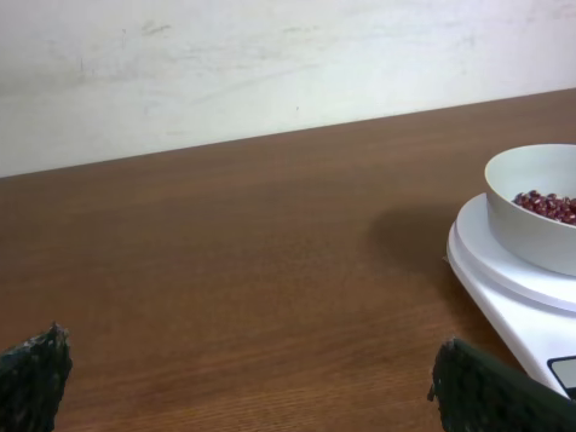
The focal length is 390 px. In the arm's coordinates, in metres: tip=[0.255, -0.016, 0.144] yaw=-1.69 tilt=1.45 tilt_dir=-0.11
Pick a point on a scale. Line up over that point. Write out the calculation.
Scale: at (568, 320)
Spot straight below the gripper: below the picture
Offset right in the picture ≈ 0.181 m
Offset up in the picture ≈ 0.109 m
Picture right, in the arm's axes = (cos(yaw), sin(yaw)) = (cos(-1.69), sin(-1.69)) = (-0.119, -0.993)
Picture up, in the arm's axes = (-sin(yaw), cos(yaw)) = (0.993, -0.119)
Move = offset right × picture right + offset up × picture up = 0.181 × (-0.119, -0.993) + 0.109 × (0.993, -0.119) = (0.087, -0.193) m
New position = tip + move = (0.255, -0.016) + (0.087, -0.193) = (0.342, -0.209) m
Length of the move = √(0.087² + (-0.193)²) = 0.212 m
Lined up before the move (within 0.02 m)? 0.212 ≥ 0.02, so no
